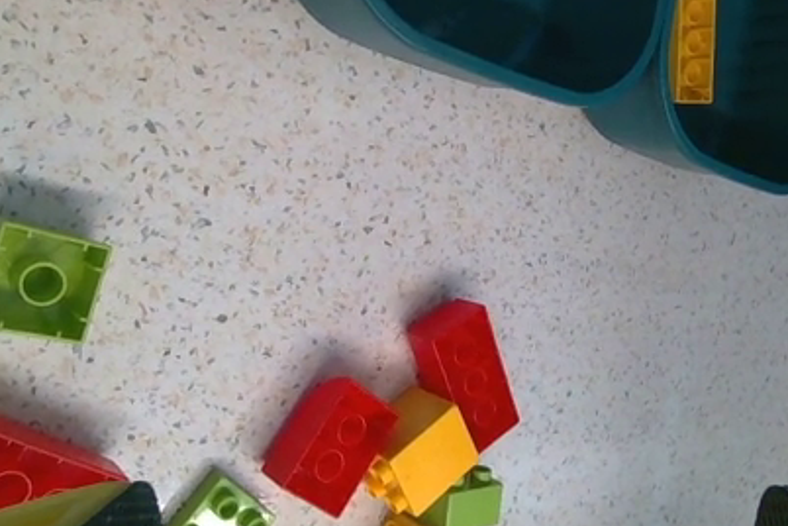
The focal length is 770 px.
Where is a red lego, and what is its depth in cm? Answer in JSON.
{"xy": [322, 450], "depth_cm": 29.4}
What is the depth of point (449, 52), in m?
0.255
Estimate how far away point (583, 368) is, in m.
0.418
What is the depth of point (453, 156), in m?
0.345
